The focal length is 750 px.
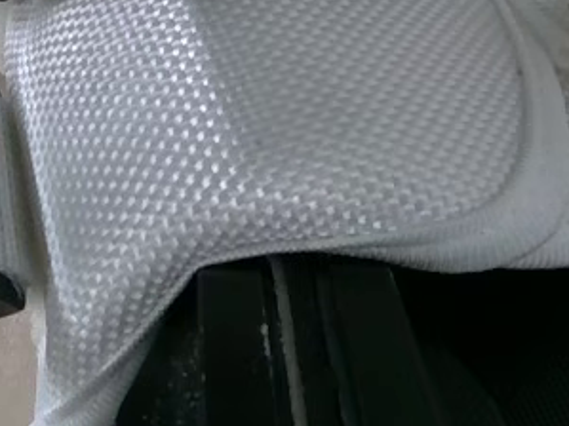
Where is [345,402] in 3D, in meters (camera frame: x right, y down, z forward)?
(0.005, 0.014, 0.059)

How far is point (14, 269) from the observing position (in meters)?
0.08

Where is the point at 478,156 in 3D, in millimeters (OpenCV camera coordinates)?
(19, -6, 76)

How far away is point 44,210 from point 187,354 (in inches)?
1.21

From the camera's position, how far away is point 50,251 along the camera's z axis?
0.08 m

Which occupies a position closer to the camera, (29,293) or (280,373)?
(280,373)

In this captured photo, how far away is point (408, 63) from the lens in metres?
0.08

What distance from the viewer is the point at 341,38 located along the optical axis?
8.0 cm

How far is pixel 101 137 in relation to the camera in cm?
8.0

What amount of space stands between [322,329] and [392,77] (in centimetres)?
3.0

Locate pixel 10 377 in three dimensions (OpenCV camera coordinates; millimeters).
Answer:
(-43, 26, 115)

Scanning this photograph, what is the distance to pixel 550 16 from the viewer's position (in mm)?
86

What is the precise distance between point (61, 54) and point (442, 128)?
0.150 ft

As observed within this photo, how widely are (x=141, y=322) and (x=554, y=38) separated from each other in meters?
0.05

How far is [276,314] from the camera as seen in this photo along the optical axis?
0.211 feet

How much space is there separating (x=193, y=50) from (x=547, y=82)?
40mm

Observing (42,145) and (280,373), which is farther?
(42,145)

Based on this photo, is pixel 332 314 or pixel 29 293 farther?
pixel 29 293

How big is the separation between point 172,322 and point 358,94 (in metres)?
0.03

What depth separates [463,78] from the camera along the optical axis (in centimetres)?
8.2

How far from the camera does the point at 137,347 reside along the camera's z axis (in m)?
0.07
